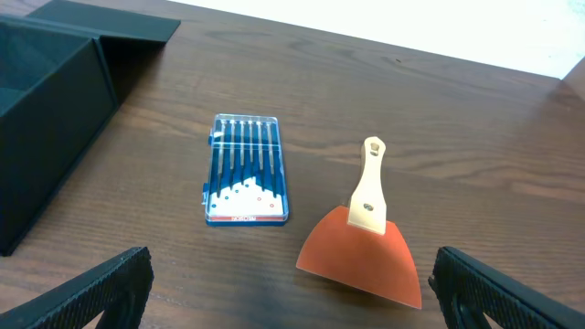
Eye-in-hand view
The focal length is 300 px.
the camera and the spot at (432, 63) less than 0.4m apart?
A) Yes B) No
B
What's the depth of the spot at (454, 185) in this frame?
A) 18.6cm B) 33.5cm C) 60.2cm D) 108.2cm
B
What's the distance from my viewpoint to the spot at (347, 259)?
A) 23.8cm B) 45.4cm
A
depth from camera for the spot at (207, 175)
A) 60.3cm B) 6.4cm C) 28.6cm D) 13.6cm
C
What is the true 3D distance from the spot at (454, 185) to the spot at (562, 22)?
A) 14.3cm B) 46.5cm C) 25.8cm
B
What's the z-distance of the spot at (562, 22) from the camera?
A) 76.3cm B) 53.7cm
B
